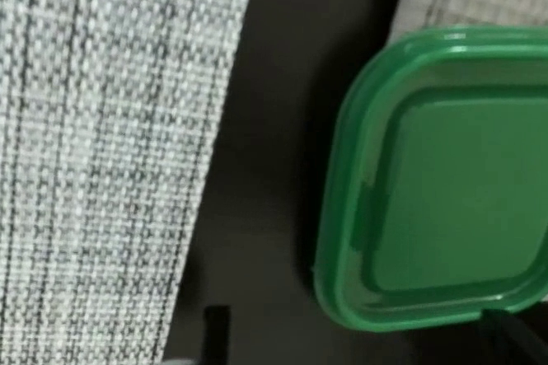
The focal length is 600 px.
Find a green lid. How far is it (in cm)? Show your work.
Position in the image: (484, 112)
Endpoints: (455, 322), (494, 27)
Size in the image = √((494 - 455)² + (322 - 27)²) = 298 px
True size ≈ 8.3 cm
Depth = focal length × true size / size in the image = 600 × 8.3 / 298 = 16.7 cm
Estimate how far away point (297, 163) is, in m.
0.158
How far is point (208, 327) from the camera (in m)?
0.146
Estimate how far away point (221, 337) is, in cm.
14.1
